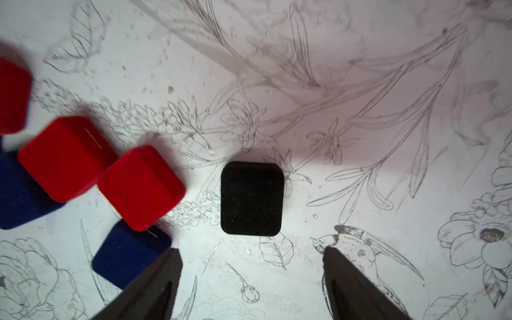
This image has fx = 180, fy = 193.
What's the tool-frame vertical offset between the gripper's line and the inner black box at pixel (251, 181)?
0.005 m up

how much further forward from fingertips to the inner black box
0.061 m

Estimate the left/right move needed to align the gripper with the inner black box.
0.001 m left

